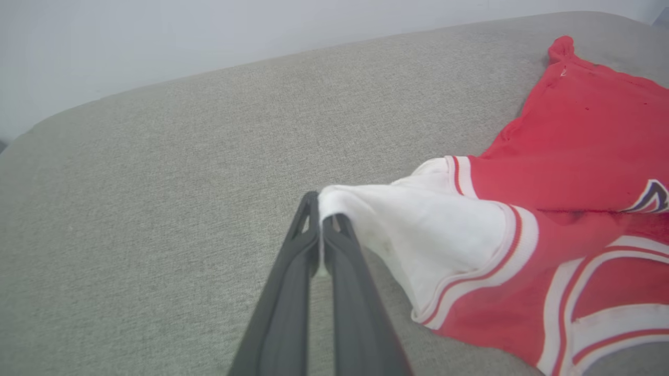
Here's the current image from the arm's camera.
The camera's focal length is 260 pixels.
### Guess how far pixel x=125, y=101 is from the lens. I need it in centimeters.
About 34.7 cm.

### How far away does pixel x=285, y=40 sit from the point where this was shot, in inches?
21.3 in, roughly.

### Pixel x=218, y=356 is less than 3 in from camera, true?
no

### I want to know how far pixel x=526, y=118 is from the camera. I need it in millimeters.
I'd say 237 mm.

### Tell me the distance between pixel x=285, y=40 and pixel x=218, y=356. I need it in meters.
0.565 m or so.

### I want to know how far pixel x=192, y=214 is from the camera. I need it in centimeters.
I'd say 20.2 cm.

